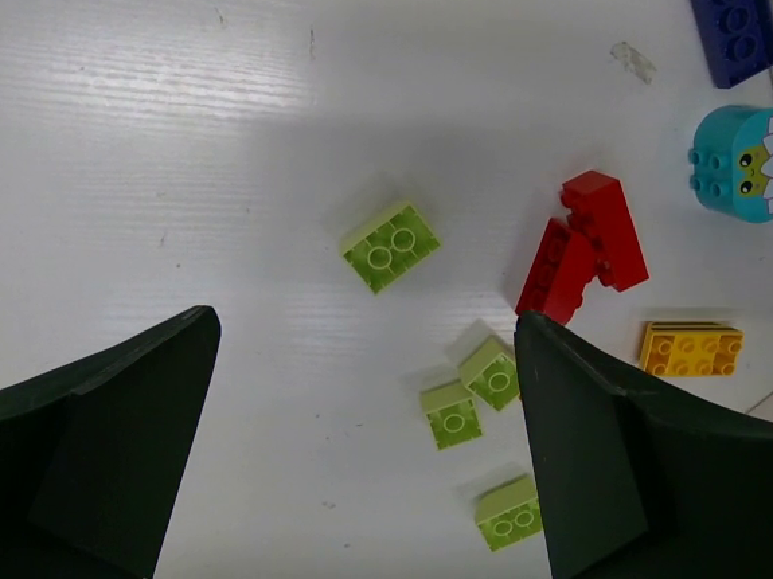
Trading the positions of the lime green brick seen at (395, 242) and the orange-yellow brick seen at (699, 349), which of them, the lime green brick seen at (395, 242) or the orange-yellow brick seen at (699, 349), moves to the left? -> the orange-yellow brick
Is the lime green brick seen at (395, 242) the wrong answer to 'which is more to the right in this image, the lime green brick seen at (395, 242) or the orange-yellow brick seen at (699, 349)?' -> yes
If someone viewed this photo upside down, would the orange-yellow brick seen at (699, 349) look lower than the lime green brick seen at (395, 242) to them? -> no
